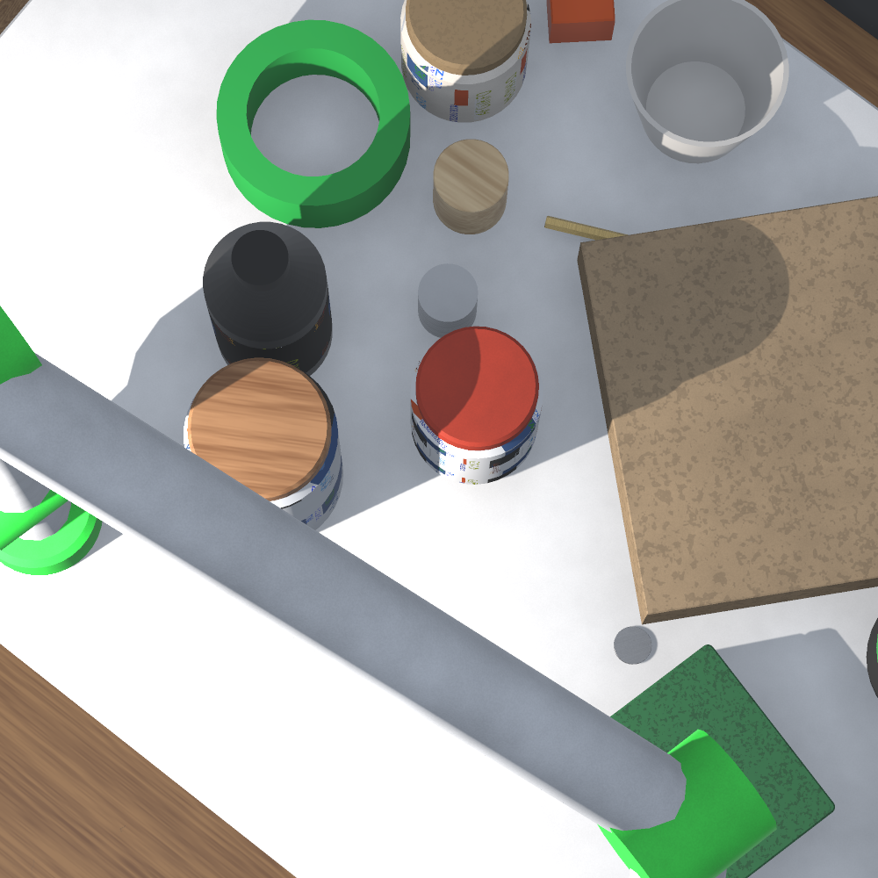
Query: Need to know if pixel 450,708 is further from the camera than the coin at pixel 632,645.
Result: No.
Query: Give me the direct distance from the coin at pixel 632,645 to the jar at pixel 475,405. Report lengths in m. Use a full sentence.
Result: The estimated distance from the jar at pixel 475,405 to the coin at pixel 632,645 is 0.18 m.
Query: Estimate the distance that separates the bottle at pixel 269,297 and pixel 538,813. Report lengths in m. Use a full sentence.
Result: Pixel 538,813 lies at a distance from the bottle at pixel 269,297 of about 0.33 m.
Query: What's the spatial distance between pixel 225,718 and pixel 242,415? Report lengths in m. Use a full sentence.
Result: A straight line from pixel 225,718 to pixel 242,415 would be 0.20 m long.
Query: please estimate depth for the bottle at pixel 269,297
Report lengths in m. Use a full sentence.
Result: The distance from the camera to the bottle at pixel 269,297 is 1.63 m.
